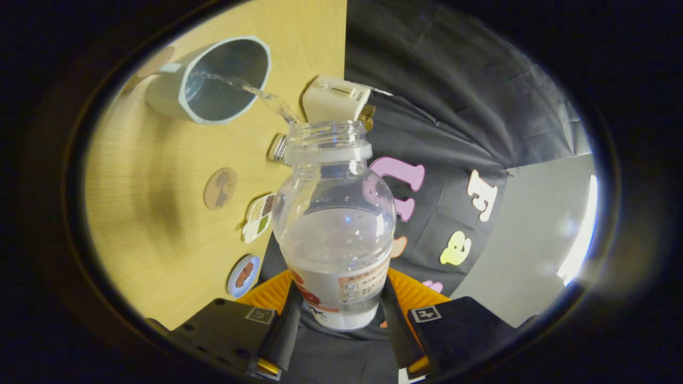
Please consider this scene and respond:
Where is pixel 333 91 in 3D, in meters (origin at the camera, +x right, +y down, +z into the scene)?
(-0.030, -0.306, 0.355)

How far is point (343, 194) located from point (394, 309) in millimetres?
81

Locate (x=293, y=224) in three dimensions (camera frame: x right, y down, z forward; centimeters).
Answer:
(-2.5, 1.4, 8.0)

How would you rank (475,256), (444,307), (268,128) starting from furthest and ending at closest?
(475,256) > (268,128) > (444,307)

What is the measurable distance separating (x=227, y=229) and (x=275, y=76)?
0.385 metres

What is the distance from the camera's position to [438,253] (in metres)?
0.893

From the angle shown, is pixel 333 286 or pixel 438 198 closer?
pixel 333 286

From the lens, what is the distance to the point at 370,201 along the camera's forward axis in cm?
8.0

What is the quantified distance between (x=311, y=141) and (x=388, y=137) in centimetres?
84.9

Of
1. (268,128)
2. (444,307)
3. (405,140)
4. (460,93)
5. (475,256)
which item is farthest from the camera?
(475,256)

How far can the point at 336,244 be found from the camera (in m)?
0.076

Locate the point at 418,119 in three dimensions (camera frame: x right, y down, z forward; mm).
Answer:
(403, -509, 820)

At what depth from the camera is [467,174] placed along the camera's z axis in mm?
889

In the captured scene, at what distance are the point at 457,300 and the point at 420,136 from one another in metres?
0.956

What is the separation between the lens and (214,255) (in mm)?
290

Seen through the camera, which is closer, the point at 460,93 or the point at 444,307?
the point at 444,307

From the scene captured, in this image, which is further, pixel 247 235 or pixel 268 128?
pixel 247 235

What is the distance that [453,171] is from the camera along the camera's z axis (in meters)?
0.875

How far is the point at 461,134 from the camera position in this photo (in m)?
0.815

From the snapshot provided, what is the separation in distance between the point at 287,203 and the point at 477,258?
4.716 feet

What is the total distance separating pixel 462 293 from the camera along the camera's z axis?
968 millimetres

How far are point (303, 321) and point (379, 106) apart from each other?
1.481m

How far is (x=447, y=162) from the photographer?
86.5cm
